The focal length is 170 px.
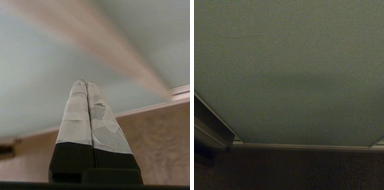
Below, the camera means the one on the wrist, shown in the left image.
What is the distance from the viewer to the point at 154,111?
0.764 metres

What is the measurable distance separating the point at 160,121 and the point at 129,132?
0.139 metres

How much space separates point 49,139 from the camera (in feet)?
3.227

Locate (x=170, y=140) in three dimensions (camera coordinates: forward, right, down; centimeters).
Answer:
(72.7, 29.9, 18.3)

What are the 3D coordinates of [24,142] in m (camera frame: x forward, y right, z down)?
(1.075, -0.474, 0.323)

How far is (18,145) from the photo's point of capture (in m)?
1.094

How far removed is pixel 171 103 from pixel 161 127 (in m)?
0.113

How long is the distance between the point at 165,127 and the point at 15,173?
3.236 feet

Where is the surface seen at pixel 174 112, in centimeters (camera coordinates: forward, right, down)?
(73.2, 31.8, 7.1)

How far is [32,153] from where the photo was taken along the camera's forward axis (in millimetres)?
1031

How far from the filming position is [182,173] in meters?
0.697

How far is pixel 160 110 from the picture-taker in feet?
2.475

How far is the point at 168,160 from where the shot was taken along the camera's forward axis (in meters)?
0.721

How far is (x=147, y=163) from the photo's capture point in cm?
75.1

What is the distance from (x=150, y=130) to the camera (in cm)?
76.2
